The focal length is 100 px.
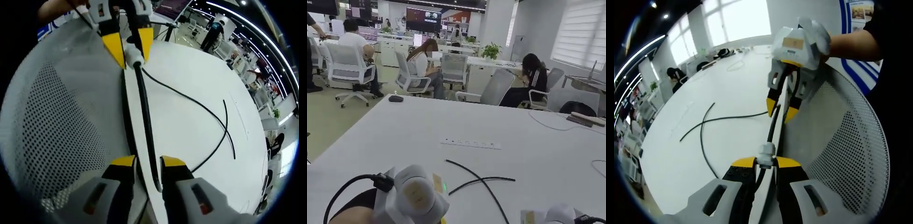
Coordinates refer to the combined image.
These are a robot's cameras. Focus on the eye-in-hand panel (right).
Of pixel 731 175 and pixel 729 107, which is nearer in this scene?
pixel 731 175

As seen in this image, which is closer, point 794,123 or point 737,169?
point 737,169

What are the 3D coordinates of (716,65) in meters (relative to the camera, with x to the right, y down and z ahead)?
(-0.606, -0.590, 1.017)

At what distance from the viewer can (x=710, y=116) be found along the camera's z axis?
16.22 inches

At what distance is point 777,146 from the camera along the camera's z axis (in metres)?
0.288

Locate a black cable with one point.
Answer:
(773, 123)

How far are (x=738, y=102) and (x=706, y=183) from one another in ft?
1.212

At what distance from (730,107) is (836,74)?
0.416 metres

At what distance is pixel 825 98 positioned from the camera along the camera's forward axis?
182 millimetres

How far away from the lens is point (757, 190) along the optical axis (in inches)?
7.92

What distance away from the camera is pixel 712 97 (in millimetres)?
518

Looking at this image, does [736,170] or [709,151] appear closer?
[736,170]

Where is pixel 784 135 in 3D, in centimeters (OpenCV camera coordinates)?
(6.4, 7.4, 30.8)

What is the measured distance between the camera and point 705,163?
0.864ft

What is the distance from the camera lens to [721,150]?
296 mm

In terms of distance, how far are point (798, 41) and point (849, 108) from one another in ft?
0.423

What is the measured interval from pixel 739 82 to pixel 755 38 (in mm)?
1726

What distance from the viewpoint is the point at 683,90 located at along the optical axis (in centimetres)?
73.3

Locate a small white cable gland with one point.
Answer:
(766, 155)
